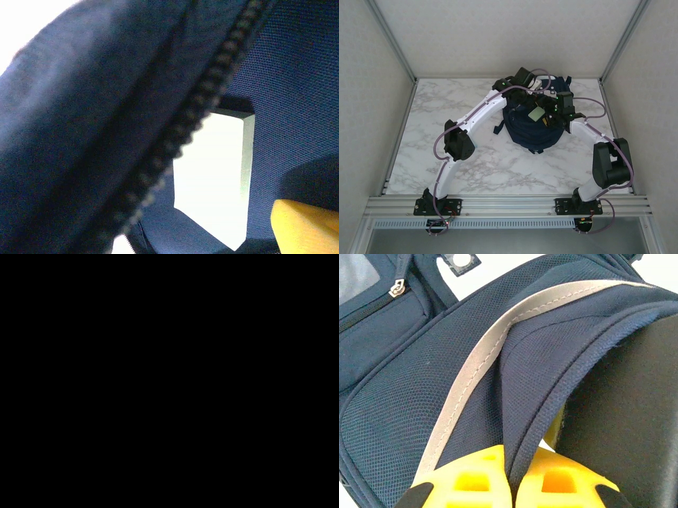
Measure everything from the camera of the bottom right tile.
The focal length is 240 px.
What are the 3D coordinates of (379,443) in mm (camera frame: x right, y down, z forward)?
(-79, 38, 149)

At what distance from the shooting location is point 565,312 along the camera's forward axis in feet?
0.342

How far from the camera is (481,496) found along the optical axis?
58 millimetres

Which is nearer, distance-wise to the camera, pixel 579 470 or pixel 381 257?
pixel 579 470

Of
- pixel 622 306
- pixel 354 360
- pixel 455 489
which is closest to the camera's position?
pixel 455 489

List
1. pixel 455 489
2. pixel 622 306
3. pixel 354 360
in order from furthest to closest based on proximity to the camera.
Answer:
pixel 354 360 → pixel 622 306 → pixel 455 489

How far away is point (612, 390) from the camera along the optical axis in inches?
3.04

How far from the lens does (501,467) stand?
0.237 feet

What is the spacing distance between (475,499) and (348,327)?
228 mm

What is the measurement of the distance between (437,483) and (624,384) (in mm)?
61

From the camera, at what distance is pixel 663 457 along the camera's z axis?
0.063 metres

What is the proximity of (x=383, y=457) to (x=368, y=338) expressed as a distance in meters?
0.123

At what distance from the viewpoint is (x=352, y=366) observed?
0.210 meters

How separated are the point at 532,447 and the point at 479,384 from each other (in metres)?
0.055

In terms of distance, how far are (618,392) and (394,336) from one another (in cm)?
20.7

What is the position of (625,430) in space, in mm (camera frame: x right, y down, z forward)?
(35, 15, 71)

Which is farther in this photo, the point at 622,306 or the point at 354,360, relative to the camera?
the point at 354,360

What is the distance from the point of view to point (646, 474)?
64 millimetres

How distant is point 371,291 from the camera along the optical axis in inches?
9.14

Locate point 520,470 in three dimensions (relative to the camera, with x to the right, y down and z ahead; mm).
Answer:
(3, 26, 69)

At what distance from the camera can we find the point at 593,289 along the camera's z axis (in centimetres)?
10.7

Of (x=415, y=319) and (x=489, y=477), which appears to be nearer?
(x=489, y=477)

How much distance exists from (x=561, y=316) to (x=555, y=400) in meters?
0.048
